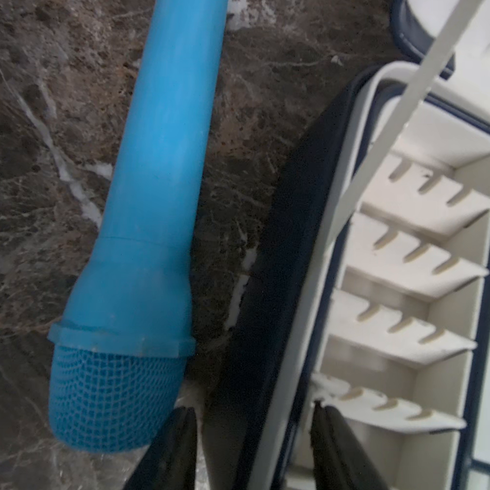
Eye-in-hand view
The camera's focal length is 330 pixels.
fingers-to-blue toy microphone near column 120, row 334 vertical offset, tool frame	Up 16 mm.
the blue toy microphone near column 120, row 334 lateral side vs the fingertips	Left.
forward end effector travel left to the blue toy microphone near column 120, row 334	16 mm.
